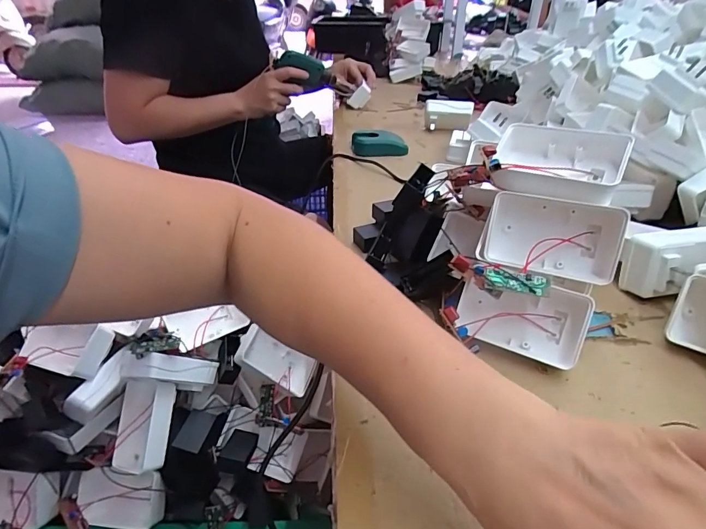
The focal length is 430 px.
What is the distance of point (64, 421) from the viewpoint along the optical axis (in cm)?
43.9

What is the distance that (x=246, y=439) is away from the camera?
1.553ft

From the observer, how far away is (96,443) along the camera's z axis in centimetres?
47.1

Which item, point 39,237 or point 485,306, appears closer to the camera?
point 39,237

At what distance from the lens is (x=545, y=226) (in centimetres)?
33.2

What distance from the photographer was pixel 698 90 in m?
0.488

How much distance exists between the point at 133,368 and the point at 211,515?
0.167 meters

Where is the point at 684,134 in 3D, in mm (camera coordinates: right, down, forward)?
(379, -148, 487)

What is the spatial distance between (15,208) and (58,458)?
1.286 ft

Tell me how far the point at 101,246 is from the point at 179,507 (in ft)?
1.123

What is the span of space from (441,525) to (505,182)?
24.2 cm

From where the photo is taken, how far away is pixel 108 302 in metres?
0.227

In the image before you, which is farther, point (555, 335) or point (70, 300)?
point (555, 335)

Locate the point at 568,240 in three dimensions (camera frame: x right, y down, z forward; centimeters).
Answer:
(16.2, -1.8, 32.1)

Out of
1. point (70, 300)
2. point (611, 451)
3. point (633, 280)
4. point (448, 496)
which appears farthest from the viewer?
point (633, 280)

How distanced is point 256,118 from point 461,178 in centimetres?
62.9

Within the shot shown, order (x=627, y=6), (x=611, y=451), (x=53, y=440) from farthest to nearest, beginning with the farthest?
(x=627, y=6)
(x=53, y=440)
(x=611, y=451)

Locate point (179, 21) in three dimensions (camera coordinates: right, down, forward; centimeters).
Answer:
(-34.0, -47.6, 83.4)

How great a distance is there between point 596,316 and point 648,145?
254 mm

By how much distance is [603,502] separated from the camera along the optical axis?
16.0 cm

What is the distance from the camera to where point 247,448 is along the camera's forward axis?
1.528 feet

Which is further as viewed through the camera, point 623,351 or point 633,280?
point 633,280

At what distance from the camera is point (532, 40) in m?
1.061
